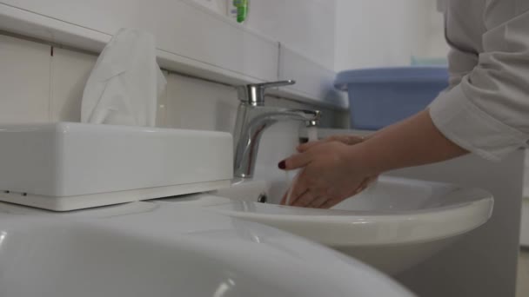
Tell me by how much the blue plastic bin near 390,93 is farther from the camera than the spot at 190,147. I need it in inches. Digits only. -> 24.5
Depth reading at the chrome faucet near 259,123? I need it in inches. Digits only. -> 32.9
What's the distance to the white tissue near 124,82 from the camera position? I need it in inches. Digits only. -> 23.6
